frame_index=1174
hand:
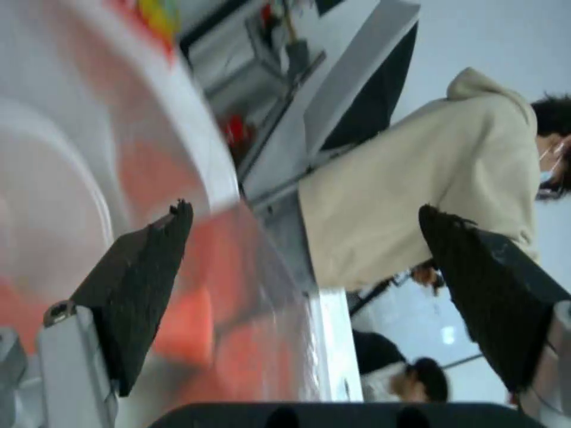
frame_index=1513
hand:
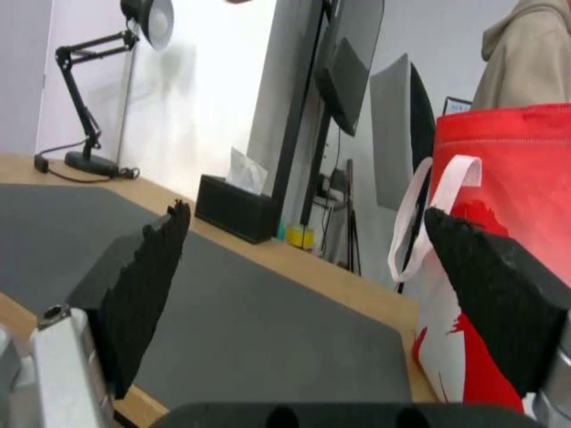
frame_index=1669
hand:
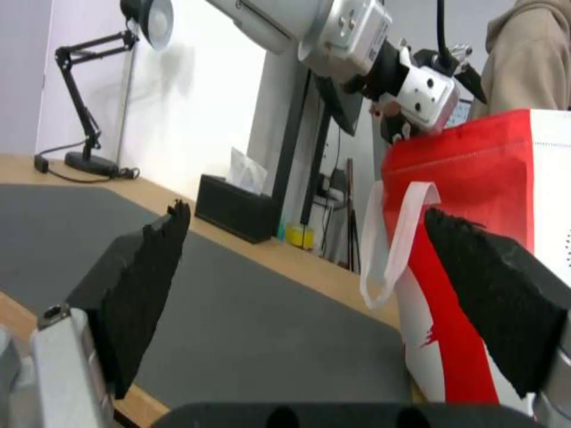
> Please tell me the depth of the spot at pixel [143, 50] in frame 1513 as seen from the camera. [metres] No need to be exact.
1.1 m
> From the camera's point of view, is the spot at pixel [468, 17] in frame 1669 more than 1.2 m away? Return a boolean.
True
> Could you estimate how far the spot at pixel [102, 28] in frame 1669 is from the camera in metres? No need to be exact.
1.1 m
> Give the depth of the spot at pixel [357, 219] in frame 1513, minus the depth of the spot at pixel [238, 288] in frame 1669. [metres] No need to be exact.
2.5 m
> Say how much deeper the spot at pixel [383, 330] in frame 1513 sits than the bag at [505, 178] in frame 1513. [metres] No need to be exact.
0.3 m
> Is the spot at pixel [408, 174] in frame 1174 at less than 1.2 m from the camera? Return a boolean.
True
